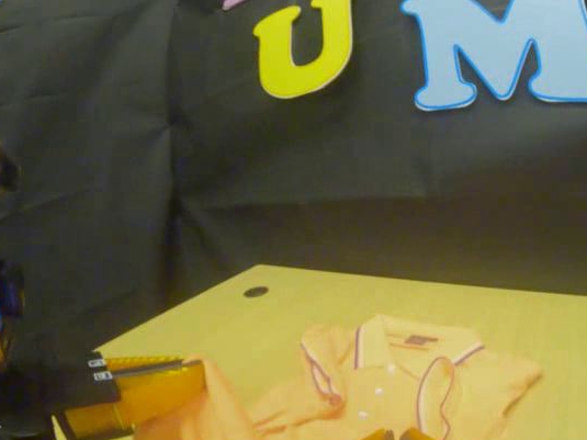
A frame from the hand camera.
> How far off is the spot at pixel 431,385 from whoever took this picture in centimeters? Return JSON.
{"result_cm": 29.4}
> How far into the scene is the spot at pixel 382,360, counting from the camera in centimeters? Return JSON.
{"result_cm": 37.7}
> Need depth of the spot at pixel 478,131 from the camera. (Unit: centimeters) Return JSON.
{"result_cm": 50.8}
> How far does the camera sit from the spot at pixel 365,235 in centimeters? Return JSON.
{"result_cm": 69.0}
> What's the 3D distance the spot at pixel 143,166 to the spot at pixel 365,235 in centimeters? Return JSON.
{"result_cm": 72.7}
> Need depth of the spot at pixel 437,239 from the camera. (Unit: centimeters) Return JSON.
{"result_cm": 58.8}
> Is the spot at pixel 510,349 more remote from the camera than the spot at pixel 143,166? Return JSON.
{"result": false}
